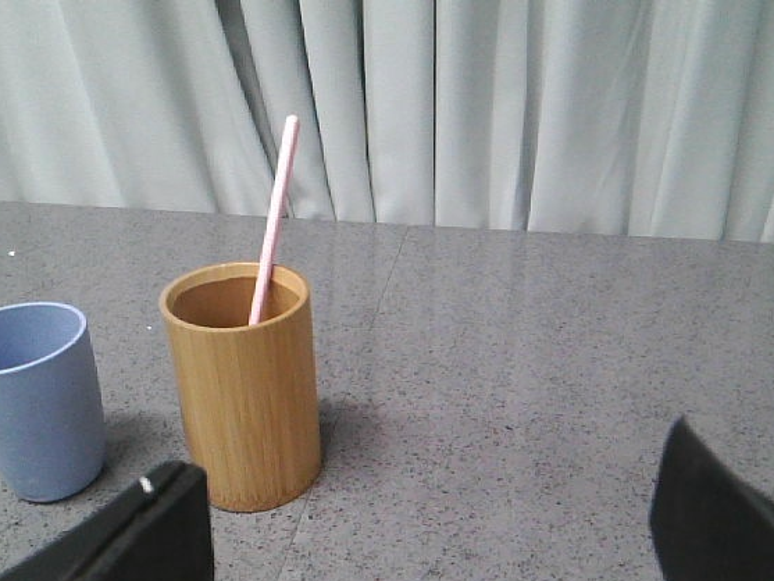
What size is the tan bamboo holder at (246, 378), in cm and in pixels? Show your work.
True size ~ 15.0 cm
Edges: (232, 263), (251, 511)
Size in the image = sqrt((251 - 232)**2 + (511 - 263)**2) = 249 px
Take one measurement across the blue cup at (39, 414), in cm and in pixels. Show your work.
True size ~ 12.0 cm
Edges: (39, 303), (39, 501)
Size in the image = 501 - 303 = 198 px
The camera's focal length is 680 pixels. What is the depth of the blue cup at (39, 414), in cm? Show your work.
Depth = focal length * true size / size in the image = 680 * 12.0 / 198 = 41.2 cm
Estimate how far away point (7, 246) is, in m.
0.75
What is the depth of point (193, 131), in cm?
80.3
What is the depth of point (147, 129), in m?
0.80
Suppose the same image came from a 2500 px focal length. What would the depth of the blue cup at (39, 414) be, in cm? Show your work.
Depth = focal length * true size / size in the image = 2500 * 12.0 / 198 = 151.5 cm
